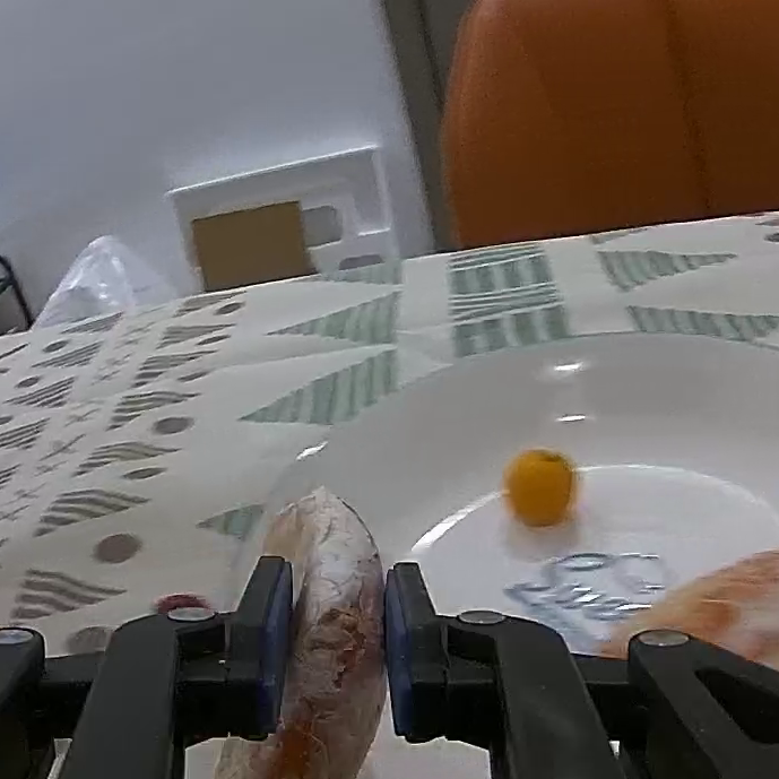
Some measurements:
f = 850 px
Point to the small orange fruit, then give the depth in cm.
<539, 487>, 26.7 cm
